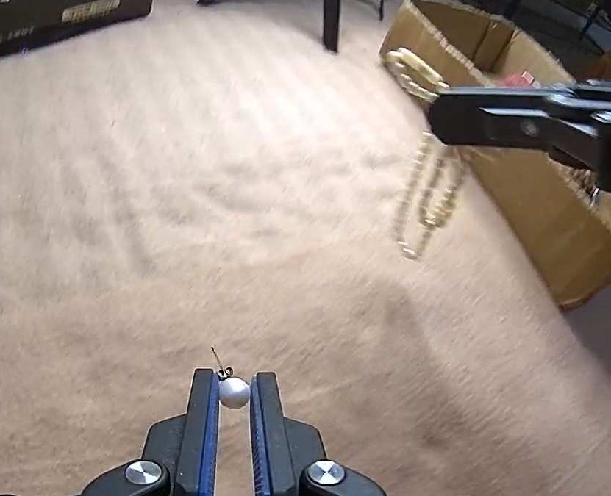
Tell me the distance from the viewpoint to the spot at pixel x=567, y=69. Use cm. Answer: 172.6 centimetres.
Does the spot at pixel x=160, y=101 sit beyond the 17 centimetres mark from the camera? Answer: Yes.
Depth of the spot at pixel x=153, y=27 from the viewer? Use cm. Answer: 30.4 centimetres.
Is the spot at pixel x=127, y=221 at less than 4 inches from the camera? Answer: No.
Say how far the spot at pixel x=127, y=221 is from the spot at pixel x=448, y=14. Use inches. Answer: 13.0 inches.
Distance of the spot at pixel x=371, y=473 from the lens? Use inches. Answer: 6.5 inches.
